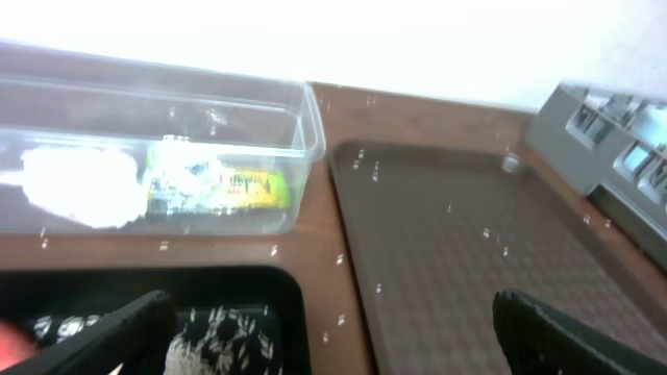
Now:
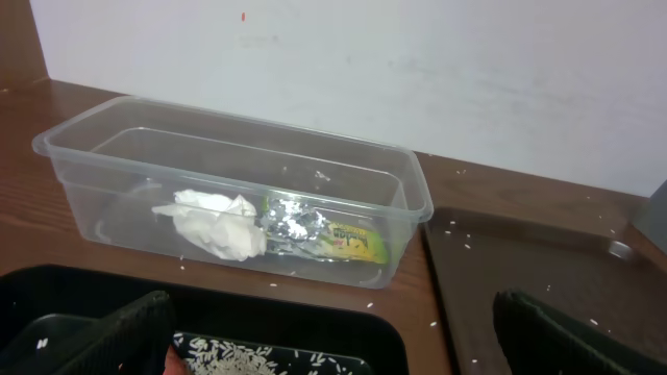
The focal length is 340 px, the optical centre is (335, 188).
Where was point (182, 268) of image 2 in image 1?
[45, 246]
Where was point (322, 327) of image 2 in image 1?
[216, 286]
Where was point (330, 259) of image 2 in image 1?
[228, 211]
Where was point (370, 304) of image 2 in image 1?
[274, 252]
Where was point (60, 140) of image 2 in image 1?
out of view
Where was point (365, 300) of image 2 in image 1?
[268, 248]
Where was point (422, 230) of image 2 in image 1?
[328, 166]
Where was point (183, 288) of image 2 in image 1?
[32, 272]
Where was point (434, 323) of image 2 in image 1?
[340, 259]
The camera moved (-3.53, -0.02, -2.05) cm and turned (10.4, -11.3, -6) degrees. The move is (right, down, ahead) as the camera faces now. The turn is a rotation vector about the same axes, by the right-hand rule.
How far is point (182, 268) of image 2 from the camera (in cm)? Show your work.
In image 1: (45, 246)
Lens distortion: small
Corrected for the turn = (45, 246) rotated by (-10.4, 11.3, 6) degrees = (130, 275)
Shift in x = 130 - 182 = -52 px
Pixels from centre = 130 - 335 = -205 px
Depth = (focal length * move right - pixels from centre * move ahead) / shift = (340 * (-3.53) - (-205) * (-2.05)) / (-52) = (-1200.2 - 420.25) / (-52) = -1620.45 / (-52) = 31.2 cm
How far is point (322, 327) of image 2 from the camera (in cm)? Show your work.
In image 1: (216, 286)
Lens distortion: small
Corrected for the turn = (216, 286) rotated by (-10.4, 11.3, 6) degrees = (269, 340)
Shift in x = 269 - 322 = -53 px
Pixels from centre = 269 - 335 = -66 px
Depth = (focal length * move right - pixels from centre * move ahead) / shift = (340 * (-3.53) - (-66) * (-2.05)) / (-53) = (-1200.2 - 135.3) / (-53) = -1335.5 / (-53) = 25.2 cm
